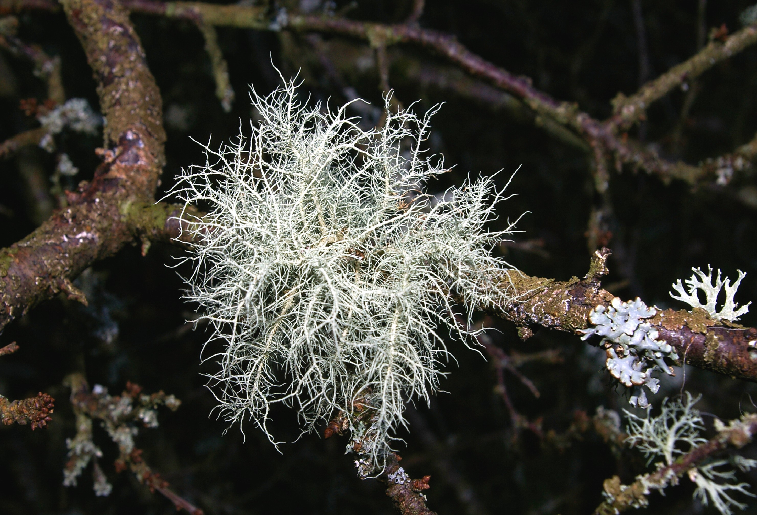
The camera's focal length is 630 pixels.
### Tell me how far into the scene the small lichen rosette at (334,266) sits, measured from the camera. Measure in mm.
The camera is 110 mm from the small lichen rosette at (334,266).

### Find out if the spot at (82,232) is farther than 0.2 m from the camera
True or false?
false

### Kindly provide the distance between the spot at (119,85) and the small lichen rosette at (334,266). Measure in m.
I'd say 0.078 m.

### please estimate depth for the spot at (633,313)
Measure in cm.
Approximately 10.3 cm.

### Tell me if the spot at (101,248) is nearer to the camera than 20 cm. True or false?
true

